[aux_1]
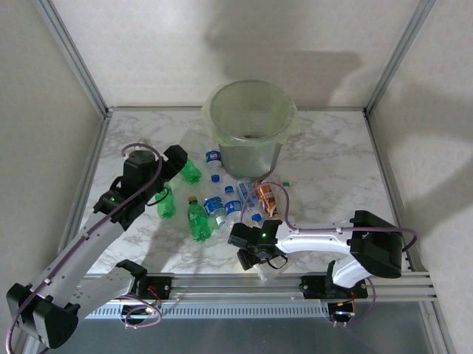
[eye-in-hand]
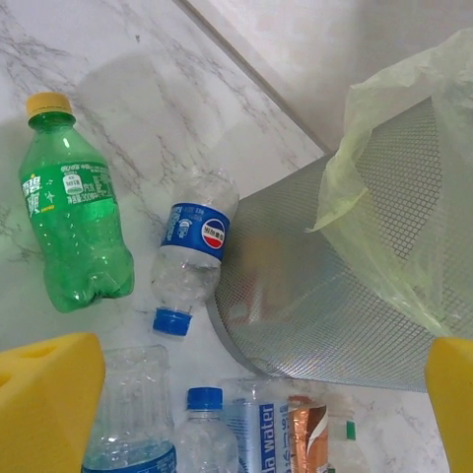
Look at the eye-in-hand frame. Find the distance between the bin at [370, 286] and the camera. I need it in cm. 24.7
